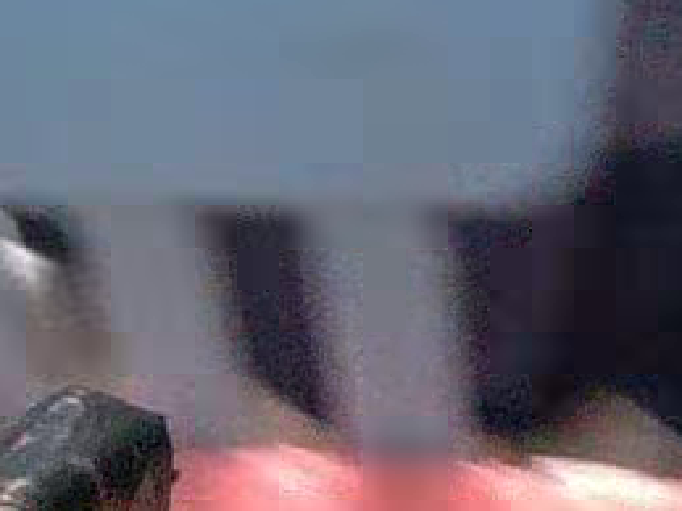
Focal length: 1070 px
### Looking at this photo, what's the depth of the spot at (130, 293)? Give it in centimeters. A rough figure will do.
40

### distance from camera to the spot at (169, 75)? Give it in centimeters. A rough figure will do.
35

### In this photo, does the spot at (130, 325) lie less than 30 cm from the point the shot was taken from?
no

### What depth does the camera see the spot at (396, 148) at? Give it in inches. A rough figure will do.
13

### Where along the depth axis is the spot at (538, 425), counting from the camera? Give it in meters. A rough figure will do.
0.84

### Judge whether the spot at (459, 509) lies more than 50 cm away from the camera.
no

